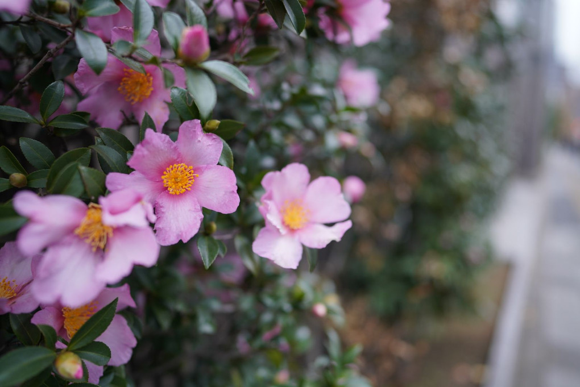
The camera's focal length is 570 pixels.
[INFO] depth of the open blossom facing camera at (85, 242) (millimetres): 289
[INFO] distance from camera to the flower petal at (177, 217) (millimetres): 328
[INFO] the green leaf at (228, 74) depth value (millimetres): 332
